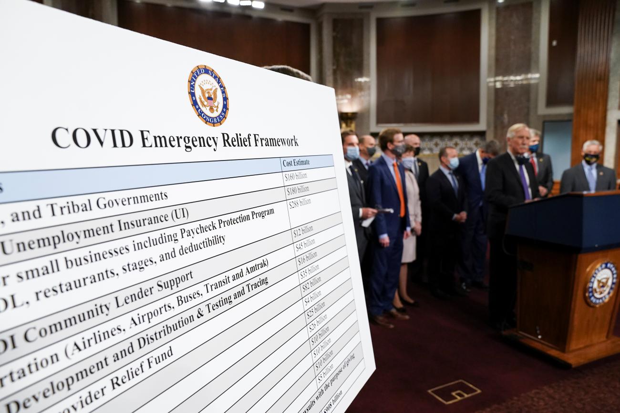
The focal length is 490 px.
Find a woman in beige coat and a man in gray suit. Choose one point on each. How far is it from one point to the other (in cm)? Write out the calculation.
Woman in beige coat: at (415, 227), depth ≈ 498.7 cm
Man in gray suit: at (356, 190), depth ≈ 435.8 cm
Gap across the image ≈ 74.8 cm
Depth gap = 498.7 − 435.8 = 62.9 cm
Distance = √(gap across the image² + depth gap²) = √(74.8² + 62.9²) = 97.7 cm
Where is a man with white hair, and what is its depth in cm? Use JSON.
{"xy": [499, 199], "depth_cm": 425.7}
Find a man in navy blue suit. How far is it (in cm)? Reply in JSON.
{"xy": [388, 226], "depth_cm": 451.0}
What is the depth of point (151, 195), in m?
1.502
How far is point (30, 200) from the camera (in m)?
1.367
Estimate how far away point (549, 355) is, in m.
3.764
